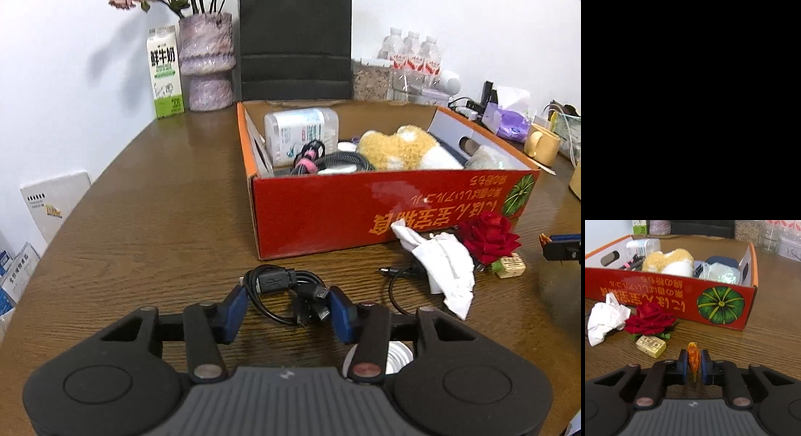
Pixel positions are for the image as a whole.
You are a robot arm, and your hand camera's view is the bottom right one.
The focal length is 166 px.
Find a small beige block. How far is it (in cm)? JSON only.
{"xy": [651, 346], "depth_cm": 18.8}
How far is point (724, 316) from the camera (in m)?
0.214
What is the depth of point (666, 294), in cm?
21.7
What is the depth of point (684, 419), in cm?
4.7
